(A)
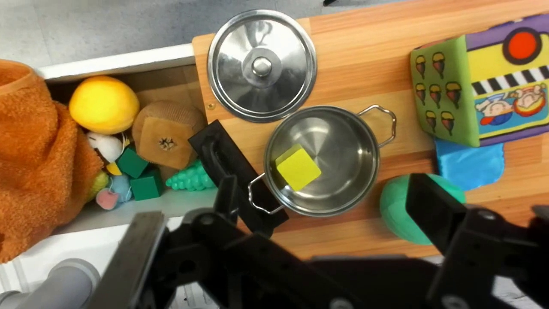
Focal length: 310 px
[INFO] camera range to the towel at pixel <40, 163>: 0.31 m
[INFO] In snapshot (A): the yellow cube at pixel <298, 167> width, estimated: 0.03 m
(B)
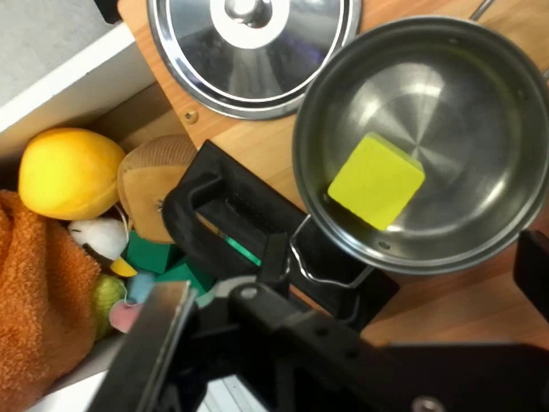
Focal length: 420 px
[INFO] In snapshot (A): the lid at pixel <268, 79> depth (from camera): 0.30 m
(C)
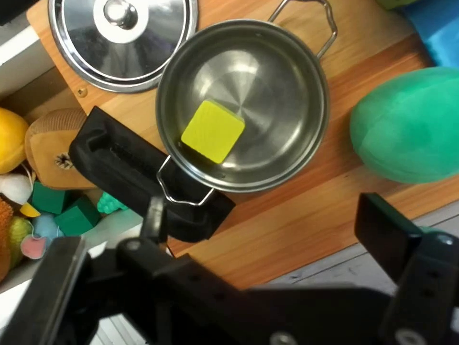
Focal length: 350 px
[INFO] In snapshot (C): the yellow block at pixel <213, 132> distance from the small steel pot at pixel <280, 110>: 0.05 m
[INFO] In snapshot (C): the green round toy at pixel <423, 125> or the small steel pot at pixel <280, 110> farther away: the small steel pot
